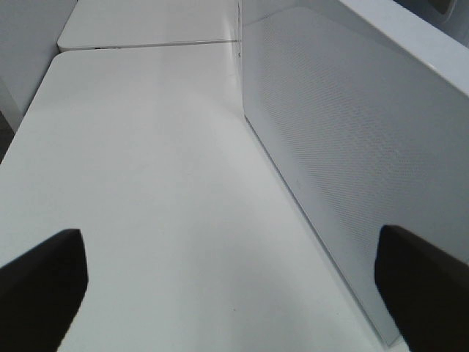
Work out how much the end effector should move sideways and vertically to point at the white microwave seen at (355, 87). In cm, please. Right by 9.1 cm, up by 2.8 cm.
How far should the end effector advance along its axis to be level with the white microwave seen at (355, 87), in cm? Approximately 16.1 cm.
